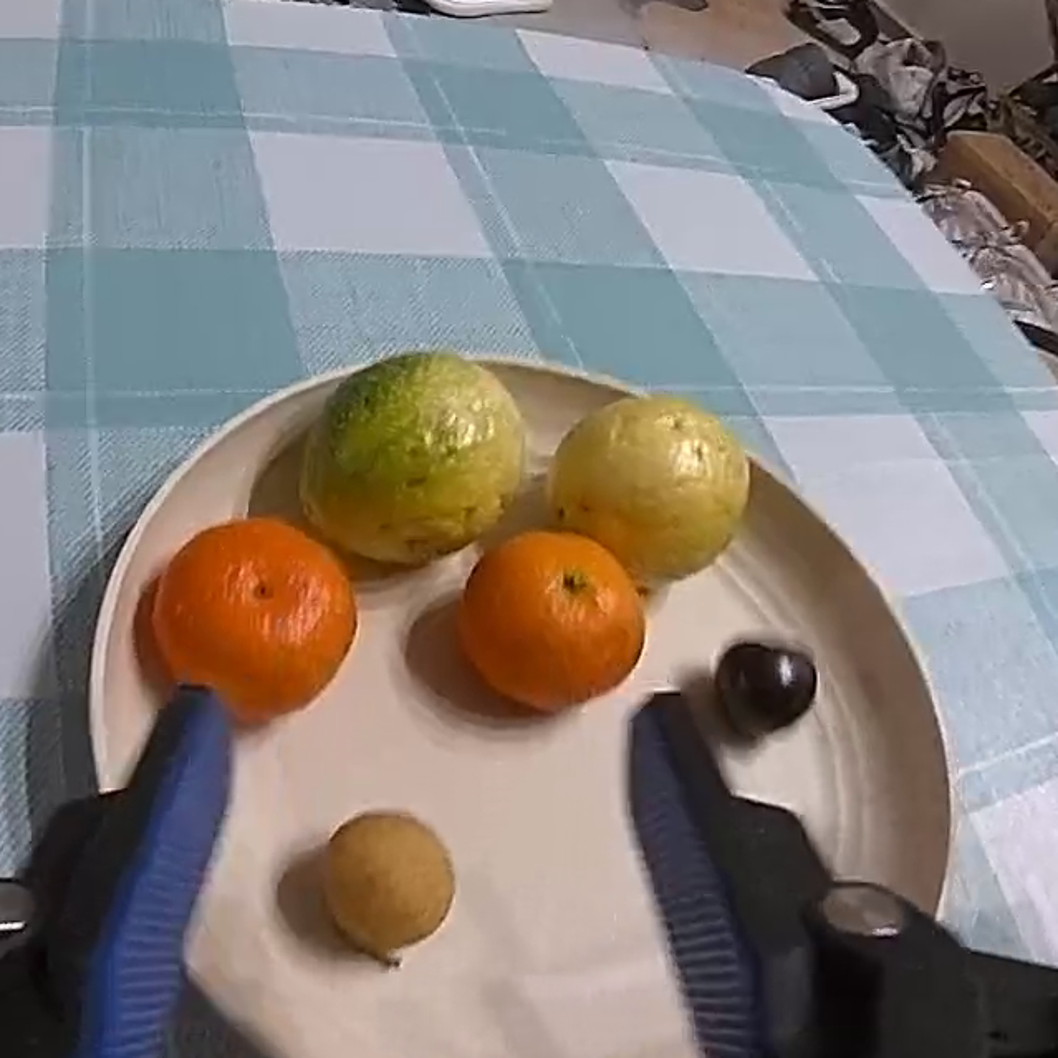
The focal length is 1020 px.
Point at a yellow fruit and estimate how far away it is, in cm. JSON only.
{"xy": [653, 476], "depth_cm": 25.1}
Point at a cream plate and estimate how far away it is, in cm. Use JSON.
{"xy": [533, 1035], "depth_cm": 19.3}
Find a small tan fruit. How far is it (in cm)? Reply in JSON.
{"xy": [386, 878], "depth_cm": 18.7}
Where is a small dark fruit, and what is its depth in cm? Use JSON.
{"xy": [764, 684], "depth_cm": 24.8}
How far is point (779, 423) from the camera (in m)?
0.363
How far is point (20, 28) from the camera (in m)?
0.416
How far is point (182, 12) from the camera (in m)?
0.460
